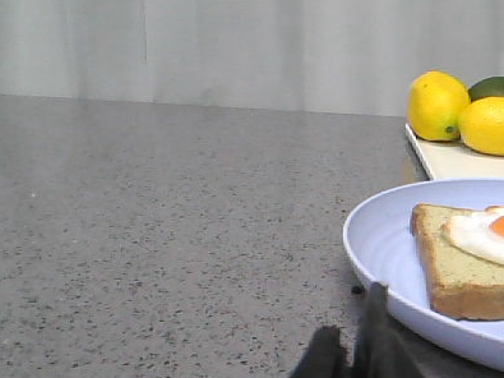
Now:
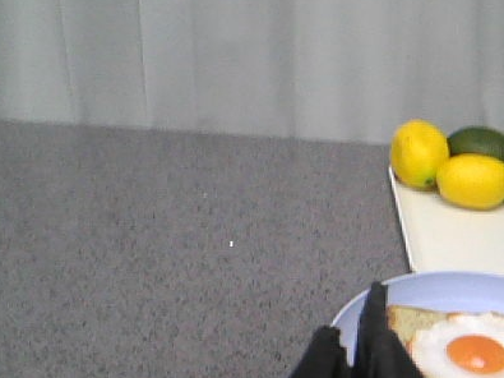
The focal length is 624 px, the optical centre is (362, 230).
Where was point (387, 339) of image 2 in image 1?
on the gripper
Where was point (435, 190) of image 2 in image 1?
[457, 140]
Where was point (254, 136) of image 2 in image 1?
[261, 111]
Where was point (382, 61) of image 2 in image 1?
[394, 27]
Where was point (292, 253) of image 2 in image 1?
[305, 186]
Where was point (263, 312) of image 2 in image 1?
[273, 226]
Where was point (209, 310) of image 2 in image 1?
[212, 224]
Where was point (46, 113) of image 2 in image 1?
[44, 90]
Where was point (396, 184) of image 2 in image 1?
[414, 137]
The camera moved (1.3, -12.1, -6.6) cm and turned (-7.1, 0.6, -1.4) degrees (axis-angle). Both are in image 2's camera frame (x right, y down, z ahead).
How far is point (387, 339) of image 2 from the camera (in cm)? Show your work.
Match in image 1: it moves with the camera, so can't triangulate
Estimated depth ~ 11.1 cm
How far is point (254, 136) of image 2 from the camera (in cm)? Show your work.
Match in image 1: (261, 111)
Lens distortion: small
Without the rotation = (261, 111) rotated by (7.1, -0.6, 1.4) degrees = (255, 26)
Parallax in y = 26 - 136 = -110 px
Pixels from centre = 26 - 230 = -204 px
Depth = (focal length * move down - pixels from centre * move ahead) / parallax = (624 * (-12.1) - (-204) * (-6.6)) / (-110) = (-7550.4 - 1346.4) / (-110) = -8896.8 / (-110) = 80.9 cm
